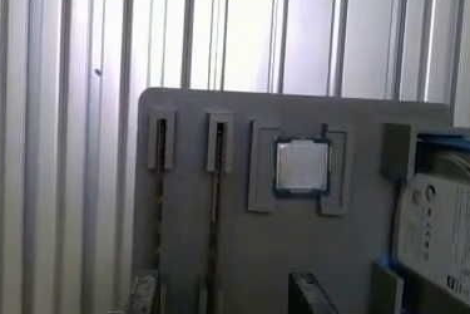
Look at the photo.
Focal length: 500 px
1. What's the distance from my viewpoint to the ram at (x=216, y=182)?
It's about 31.6 cm away.
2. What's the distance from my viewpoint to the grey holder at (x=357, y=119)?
It's about 32.1 cm away.
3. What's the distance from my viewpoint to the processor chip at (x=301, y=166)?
It's about 31.1 cm away.
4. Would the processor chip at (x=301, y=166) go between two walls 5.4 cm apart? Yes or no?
Yes
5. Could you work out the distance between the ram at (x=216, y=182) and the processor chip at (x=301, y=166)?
Approximately 5.4 cm.
